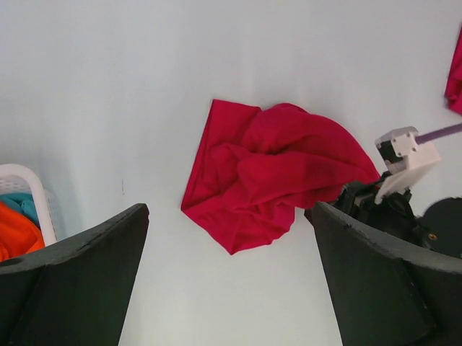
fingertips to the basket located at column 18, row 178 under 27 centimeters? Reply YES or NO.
NO.
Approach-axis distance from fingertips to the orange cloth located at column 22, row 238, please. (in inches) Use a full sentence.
Ignoring sideways offset, the orange cloth located at column 22, row 238 is ahead of the fingertips along the approach axis by 3.5 inches.
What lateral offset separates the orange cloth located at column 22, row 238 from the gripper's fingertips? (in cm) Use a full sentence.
Lining my fingers up with the orange cloth located at column 22, row 238 takes a sideways move of 27.7 centimeters left.
